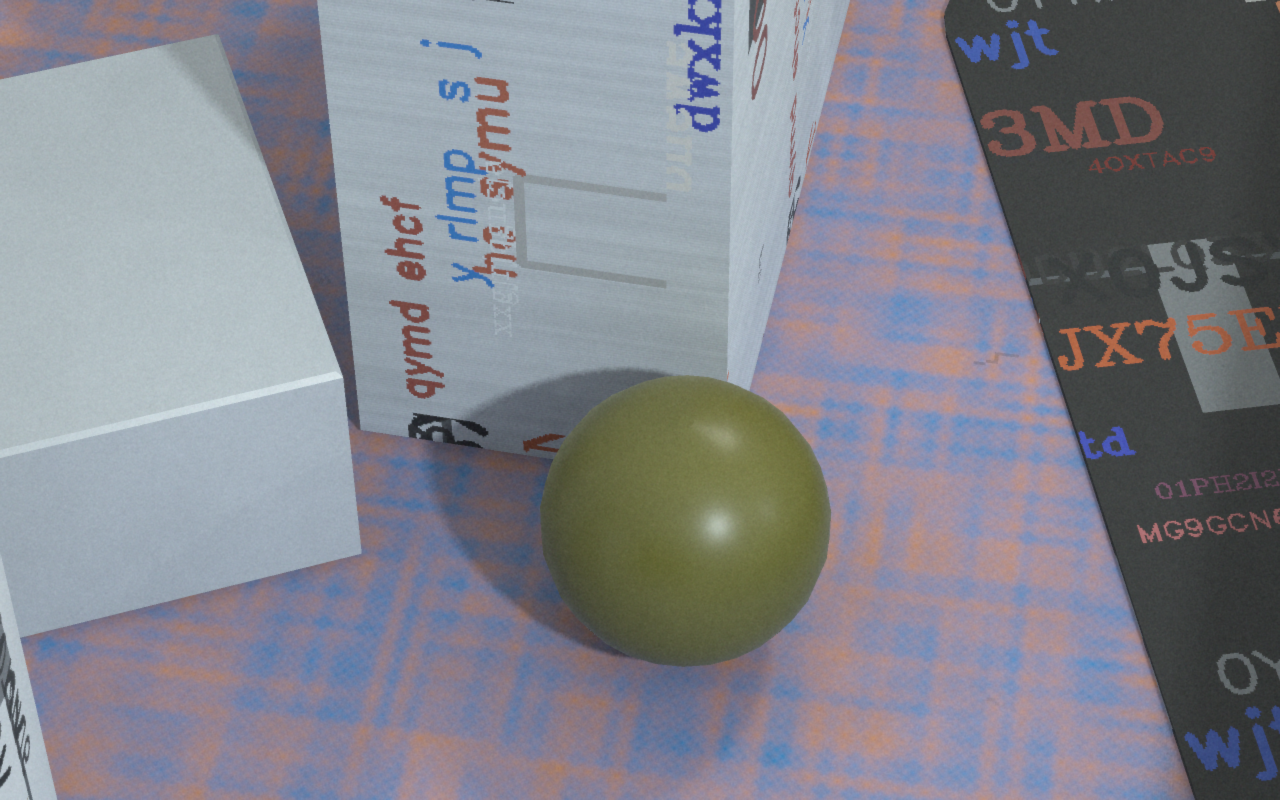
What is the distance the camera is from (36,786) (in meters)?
0.408

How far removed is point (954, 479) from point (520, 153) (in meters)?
0.094

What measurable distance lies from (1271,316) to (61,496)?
20.0cm

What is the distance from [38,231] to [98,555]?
5.1cm

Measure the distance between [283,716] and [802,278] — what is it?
12.2 centimetres

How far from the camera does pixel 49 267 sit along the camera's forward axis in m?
0.485

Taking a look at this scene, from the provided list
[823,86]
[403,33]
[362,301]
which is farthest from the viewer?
[823,86]

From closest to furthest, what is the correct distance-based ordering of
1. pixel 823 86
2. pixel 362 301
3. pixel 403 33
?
pixel 403 33
pixel 362 301
pixel 823 86

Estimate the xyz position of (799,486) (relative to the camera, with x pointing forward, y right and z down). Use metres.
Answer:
(0.462, 0.023, 0.012)

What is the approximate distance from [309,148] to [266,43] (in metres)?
0.030

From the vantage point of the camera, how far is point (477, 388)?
50.3 centimetres

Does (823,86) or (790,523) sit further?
(823,86)

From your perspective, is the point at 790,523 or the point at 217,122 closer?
the point at 790,523

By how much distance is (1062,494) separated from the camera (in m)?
0.507

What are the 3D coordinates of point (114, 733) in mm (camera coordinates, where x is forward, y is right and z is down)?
(476, -77, 49)

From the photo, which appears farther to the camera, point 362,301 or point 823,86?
point 823,86

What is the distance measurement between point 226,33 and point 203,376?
0.434ft

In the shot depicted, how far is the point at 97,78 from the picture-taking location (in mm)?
514

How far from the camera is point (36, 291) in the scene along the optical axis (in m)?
0.481

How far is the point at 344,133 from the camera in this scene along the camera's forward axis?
1.539 feet

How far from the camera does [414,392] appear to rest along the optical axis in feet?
1.663

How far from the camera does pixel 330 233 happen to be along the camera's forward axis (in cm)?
54.8

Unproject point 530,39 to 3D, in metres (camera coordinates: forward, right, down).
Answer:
(0.449, -0.015, -0.050)
